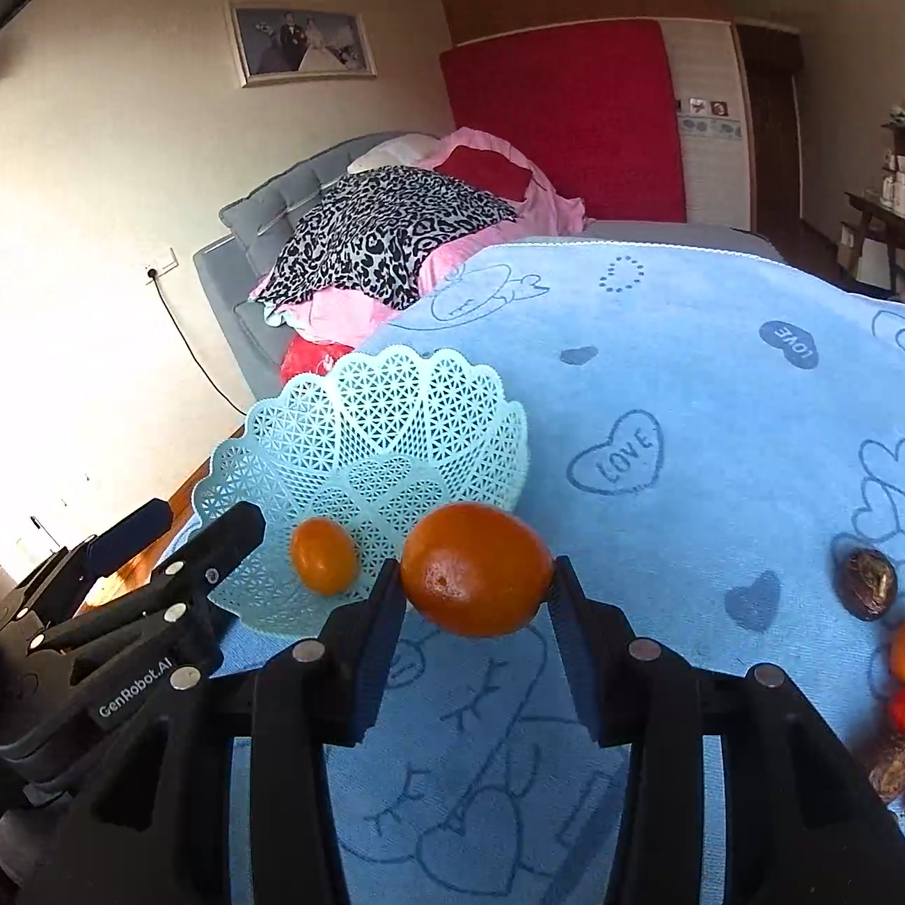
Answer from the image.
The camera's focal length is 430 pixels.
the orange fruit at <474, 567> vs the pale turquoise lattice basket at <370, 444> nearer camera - the orange fruit
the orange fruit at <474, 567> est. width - 4 centimetres
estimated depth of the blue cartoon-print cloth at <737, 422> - 26 centimetres
